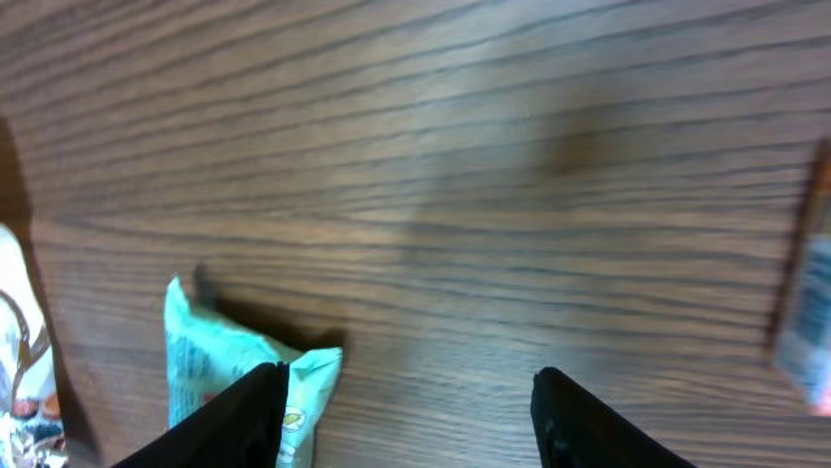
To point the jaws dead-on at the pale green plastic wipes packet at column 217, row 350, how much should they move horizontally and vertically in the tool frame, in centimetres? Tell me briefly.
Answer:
Move 7.8 cm to the left and 4.2 cm down.
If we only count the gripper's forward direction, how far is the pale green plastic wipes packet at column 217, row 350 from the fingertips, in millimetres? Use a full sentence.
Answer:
Along the gripper's pointing direction, the pale green plastic wipes packet at column 217, row 350 lies ahead of the fingertips by 61 mm.
